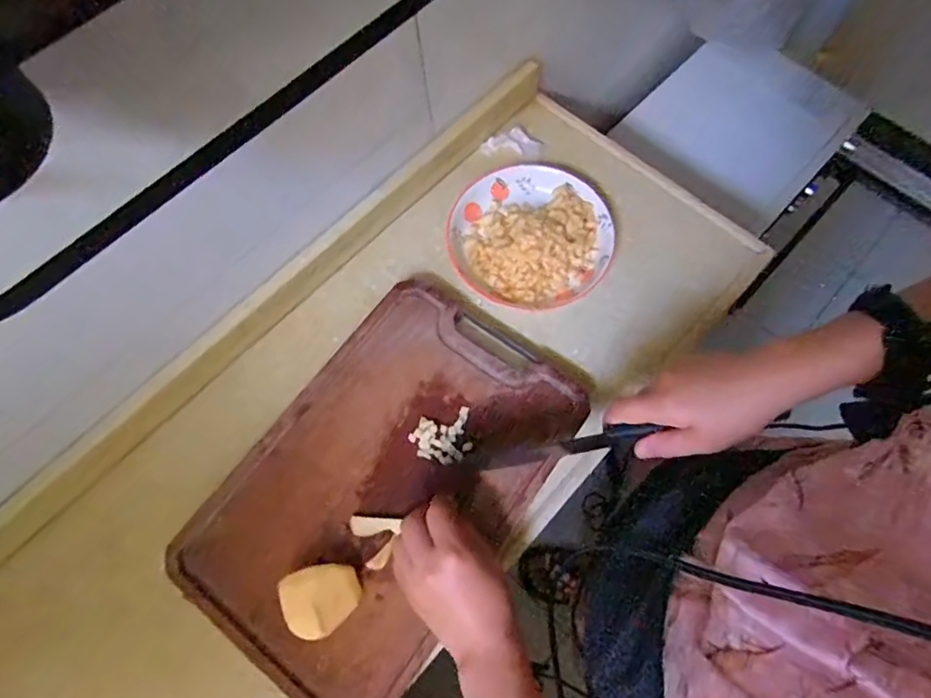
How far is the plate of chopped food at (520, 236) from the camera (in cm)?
58.7
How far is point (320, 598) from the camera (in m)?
0.435
